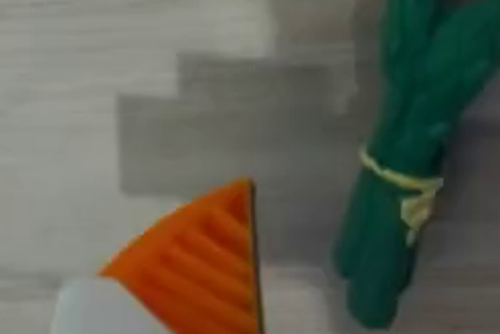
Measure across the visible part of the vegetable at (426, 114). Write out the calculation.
Real size ≈ 9.4 cm
Edge pixels: (364, 324), (461, 2)
Apparent size = √((461 - 364)² + (324 - 2)²) = 336 px
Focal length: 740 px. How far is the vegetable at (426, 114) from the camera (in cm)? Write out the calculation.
Distance = focal length · real size / apparent size = 740 · 9.4 / 336 = 20.7 cm
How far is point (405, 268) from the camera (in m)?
0.212
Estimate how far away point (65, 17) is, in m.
0.214
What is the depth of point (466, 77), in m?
0.184
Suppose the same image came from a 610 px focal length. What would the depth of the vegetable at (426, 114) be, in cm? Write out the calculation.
Distance = focal length · real size / apparent size = 610 · 9.4 / 336 = 17.1 cm
